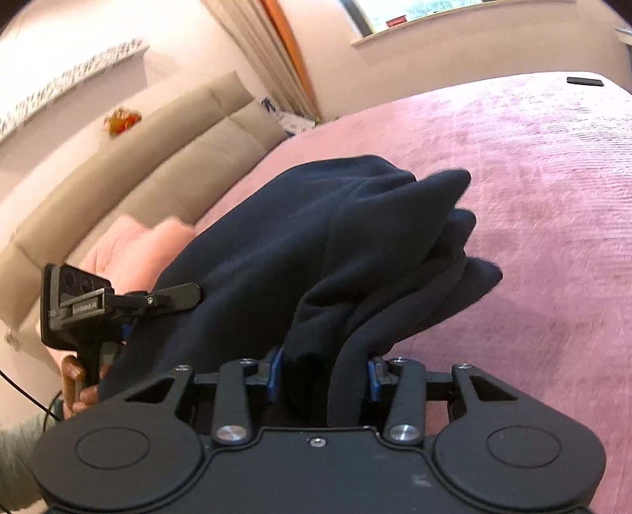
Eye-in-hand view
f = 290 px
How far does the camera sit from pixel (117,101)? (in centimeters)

112.9

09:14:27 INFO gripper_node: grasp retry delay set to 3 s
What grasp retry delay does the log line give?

The grasp retry delay is 3 s.

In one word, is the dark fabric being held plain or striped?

Plain

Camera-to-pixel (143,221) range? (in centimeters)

109.9

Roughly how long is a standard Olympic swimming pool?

An Olympic swimming pool is 50 metres long.

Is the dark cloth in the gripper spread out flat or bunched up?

The dark cloth is bunched up and folded over itself.

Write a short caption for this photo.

Grippers holding dark fabric over a bed

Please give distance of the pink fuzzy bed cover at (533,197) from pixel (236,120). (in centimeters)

164.5

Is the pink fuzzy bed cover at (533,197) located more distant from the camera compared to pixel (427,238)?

Yep

